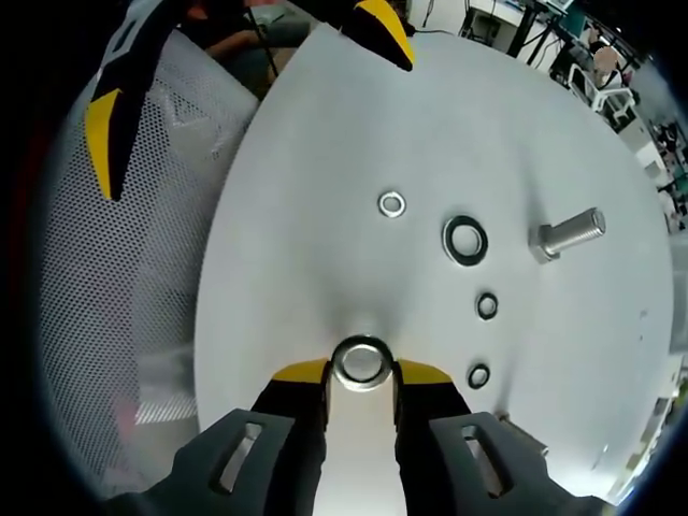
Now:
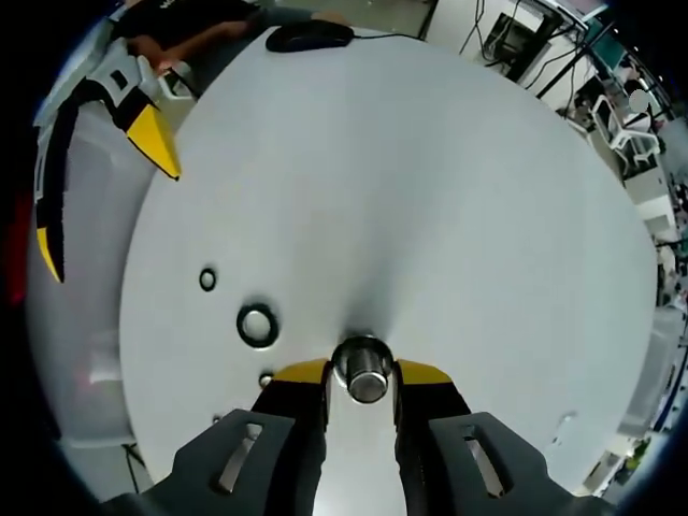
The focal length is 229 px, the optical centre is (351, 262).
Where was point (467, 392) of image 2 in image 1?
[596, 279]
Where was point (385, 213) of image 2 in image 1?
[514, 147]
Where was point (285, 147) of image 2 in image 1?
[422, 99]
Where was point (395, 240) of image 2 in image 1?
[527, 165]
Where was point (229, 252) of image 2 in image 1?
[411, 175]
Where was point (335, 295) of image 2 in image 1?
[514, 204]
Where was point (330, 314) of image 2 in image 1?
[517, 220]
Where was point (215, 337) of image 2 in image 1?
[416, 271]
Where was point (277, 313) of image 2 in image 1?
[480, 225]
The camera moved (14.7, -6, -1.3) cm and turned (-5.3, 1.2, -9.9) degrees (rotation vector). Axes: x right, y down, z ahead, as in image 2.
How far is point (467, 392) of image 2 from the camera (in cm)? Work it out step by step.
Match in image 1: (596, 279)
Lens distortion: too large to triangulate
Estimated depth ≈ 15.0 cm
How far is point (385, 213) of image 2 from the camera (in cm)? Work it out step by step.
Match in image 1: (514, 147)
Lens distortion: too large to triangulate
Estimated depth ≈ 16.4 cm
